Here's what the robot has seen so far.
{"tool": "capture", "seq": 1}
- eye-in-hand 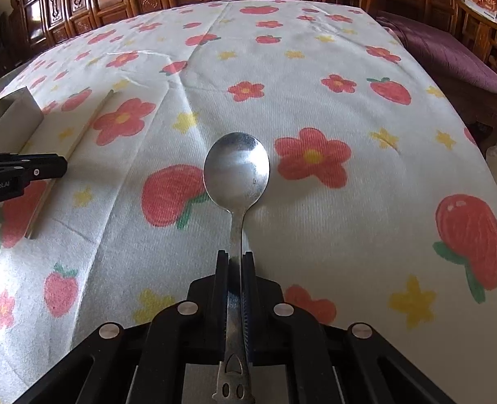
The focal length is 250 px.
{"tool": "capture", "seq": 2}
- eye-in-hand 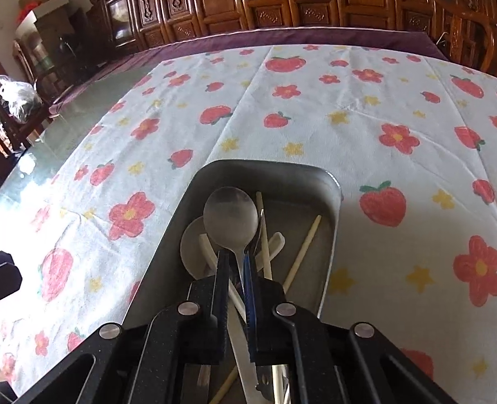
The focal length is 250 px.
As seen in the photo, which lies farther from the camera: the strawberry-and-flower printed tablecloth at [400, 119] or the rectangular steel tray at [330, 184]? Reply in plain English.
Of the strawberry-and-flower printed tablecloth at [400, 119] and the rectangular steel tray at [330, 184], the more remote from the camera is the strawberry-and-flower printed tablecloth.
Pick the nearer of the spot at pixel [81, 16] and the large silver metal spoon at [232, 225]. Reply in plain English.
Measured from the camera, the closer of the spot at pixel [81, 16] and the large silver metal spoon at [232, 225] is the large silver metal spoon at [232, 225].
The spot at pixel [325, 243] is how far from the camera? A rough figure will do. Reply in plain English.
The camera is separated from the spot at pixel [325, 243] by 8 in.
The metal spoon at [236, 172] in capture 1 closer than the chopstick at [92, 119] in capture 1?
Yes.
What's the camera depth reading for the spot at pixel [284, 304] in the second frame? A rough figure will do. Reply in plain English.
Looking through the camera, the spot at pixel [284, 304] in the second frame is about 3 in away.
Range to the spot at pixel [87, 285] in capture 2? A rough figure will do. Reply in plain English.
Measured from the camera, the spot at pixel [87, 285] in capture 2 is 9 in away.
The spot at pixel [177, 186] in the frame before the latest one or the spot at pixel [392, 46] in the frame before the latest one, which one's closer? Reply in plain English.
Between the spot at pixel [392, 46] in the frame before the latest one and the spot at pixel [177, 186] in the frame before the latest one, the one closer to the camera is the spot at pixel [177, 186] in the frame before the latest one.
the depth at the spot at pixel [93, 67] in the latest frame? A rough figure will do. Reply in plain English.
The camera sees the spot at pixel [93, 67] in the latest frame at a depth of 53 in.
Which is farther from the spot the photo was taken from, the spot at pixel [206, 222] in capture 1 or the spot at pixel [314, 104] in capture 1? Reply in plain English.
Measured from the camera, the farther of the spot at pixel [206, 222] in capture 1 and the spot at pixel [314, 104] in capture 1 is the spot at pixel [314, 104] in capture 1.
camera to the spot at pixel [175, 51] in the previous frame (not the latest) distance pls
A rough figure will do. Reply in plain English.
The depth of the spot at pixel [175, 51] in the previous frame (not the latest) is 12 in.
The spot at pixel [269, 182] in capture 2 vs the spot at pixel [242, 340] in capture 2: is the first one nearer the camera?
No.
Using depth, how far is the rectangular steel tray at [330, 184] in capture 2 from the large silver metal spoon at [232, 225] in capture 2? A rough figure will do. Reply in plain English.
A straight line from the rectangular steel tray at [330, 184] in capture 2 to the large silver metal spoon at [232, 225] in capture 2 would be 3 in long.
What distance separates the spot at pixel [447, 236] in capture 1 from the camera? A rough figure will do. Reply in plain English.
The distance from the camera to the spot at pixel [447, 236] in capture 1 is 5 in.
